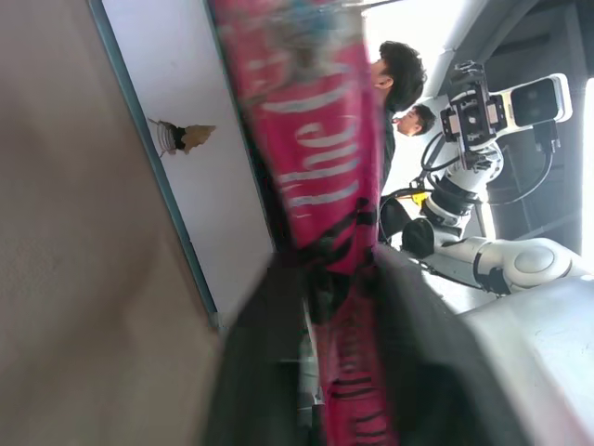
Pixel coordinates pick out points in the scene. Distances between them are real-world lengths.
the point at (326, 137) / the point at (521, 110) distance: 373 millimeters
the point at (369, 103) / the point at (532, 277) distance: 384 millimeters
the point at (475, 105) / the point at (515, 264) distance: 175 millimeters
